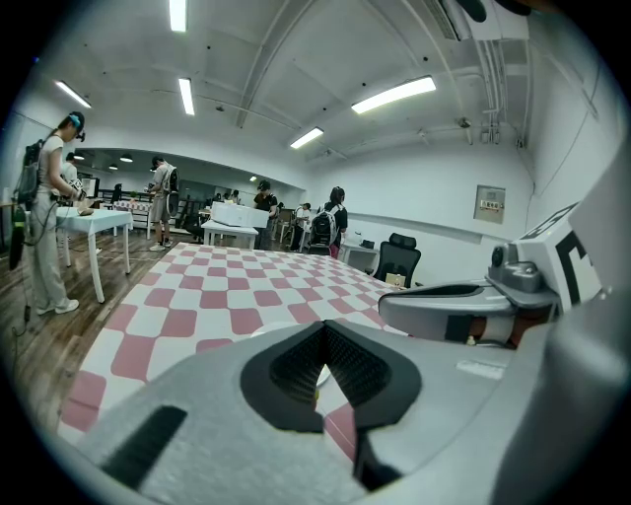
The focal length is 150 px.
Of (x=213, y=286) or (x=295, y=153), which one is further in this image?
(x=295, y=153)

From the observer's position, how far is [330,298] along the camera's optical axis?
19.14 inches

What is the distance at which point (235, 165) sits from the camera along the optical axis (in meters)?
3.659

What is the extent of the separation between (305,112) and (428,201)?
10.685ft

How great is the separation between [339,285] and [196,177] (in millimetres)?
5780

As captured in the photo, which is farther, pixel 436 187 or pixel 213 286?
pixel 436 187

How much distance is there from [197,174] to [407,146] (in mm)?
5975

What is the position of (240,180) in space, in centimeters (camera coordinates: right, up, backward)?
(-276.4, 246.2, -455.2)

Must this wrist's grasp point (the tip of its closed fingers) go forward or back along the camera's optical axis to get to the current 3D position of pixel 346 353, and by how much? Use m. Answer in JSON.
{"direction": "back", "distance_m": 0.032}

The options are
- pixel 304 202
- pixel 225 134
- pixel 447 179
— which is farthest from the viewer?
pixel 304 202

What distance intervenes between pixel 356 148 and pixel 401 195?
1.734 meters

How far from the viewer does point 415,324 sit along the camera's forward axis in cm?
9.8

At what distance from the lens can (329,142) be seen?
11.798 ft

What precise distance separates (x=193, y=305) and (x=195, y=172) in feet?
18.880

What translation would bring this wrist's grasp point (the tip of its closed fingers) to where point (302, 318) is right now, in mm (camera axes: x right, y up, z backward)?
(-51, -113, -237)

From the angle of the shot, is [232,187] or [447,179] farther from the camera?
[232,187]

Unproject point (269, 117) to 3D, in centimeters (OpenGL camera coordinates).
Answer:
(-114.8, 305.8, -266.3)

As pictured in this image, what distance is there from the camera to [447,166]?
6.348 ft

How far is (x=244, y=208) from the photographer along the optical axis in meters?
1.675

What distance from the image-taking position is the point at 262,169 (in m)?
4.140

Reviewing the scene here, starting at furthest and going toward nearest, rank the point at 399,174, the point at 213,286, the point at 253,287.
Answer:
1. the point at 399,174
2. the point at 253,287
3. the point at 213,286

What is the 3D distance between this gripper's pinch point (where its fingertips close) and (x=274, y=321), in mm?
251

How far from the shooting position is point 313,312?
15.10 inches

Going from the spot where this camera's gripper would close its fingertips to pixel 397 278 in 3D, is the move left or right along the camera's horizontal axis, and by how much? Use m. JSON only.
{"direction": "right", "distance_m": 0.882}

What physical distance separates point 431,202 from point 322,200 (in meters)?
3.096

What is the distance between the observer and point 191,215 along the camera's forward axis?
3.210 meters

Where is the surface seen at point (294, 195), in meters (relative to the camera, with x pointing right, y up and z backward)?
(-0.976, 2.123, -5.520)
